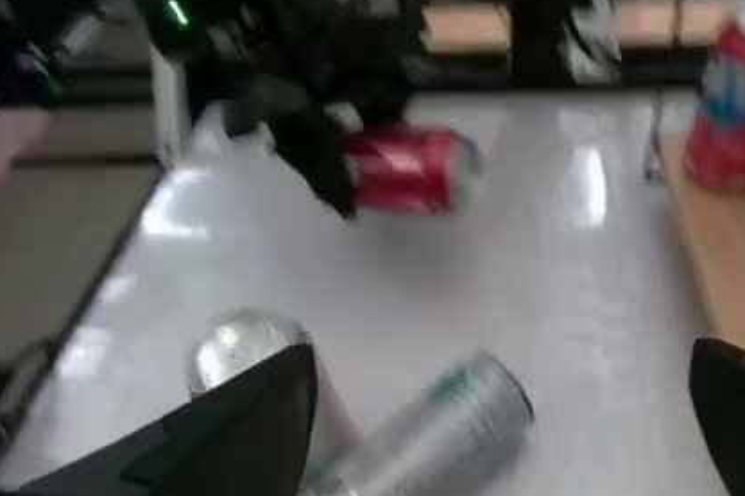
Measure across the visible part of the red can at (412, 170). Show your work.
Actual size: about 5.4 cm
Endpoints: (412, 126), (412, 212)
Size in pixels = 212 - 126 = 86 px
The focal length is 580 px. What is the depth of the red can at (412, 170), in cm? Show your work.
Depth = focal length * actual size / size in pixels = 580 * 5.4 / 86 = 36.4 cm
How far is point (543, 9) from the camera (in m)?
0.542
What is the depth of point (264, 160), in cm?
58.2
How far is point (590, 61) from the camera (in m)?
0.593
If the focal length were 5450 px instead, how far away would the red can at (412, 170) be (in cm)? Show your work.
Depth = focal length * actual size / size in pixels = 5450 * 5.4 / 86 = 342.2 cm
